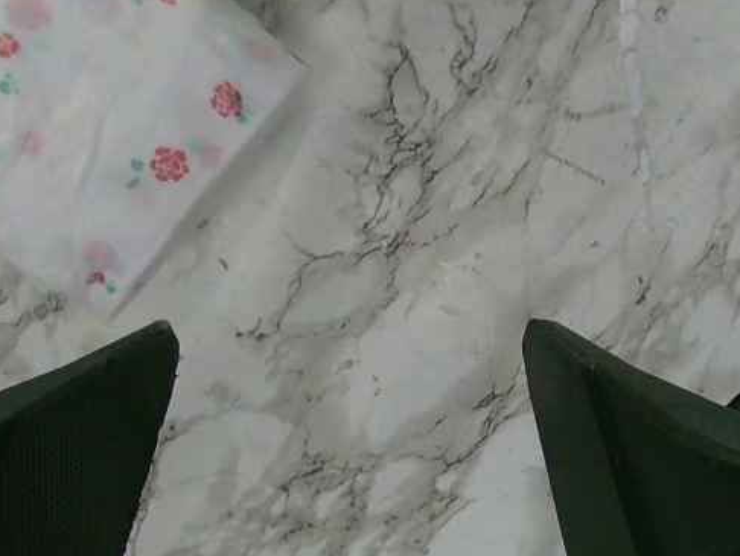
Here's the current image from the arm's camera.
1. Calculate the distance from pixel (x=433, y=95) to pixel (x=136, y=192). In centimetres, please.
The segment joining pixel (x=433, y=95) and pixel (x=136, y=192) has a length of 13.1 centimetres.
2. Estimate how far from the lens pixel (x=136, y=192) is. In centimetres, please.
The camera is separated from pixel (x=136, y=192) by 15.1 centimetres.
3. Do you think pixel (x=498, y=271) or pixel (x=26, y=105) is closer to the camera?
Pixel (x=498, y=271) and pixel (x=26, y=105) differ in depth, and the closer of them is pixel (x=26, y=105).
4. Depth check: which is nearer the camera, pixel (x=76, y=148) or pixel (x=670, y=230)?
Of pixel (x=670, y=230) and pixel (x=76, y=148), the one nearer the lens is pixel (x=76, y=148).
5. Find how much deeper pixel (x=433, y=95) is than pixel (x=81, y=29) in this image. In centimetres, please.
The depth offset of pixel (x=433, y=95) relative to pixel (x=81, y=29) is 9.3 centimetres.
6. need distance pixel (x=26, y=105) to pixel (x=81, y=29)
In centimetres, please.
The direct distance between pixel (x=26, y=105) and pixel (x=81, y=29) works out to 2.3 centimetres.
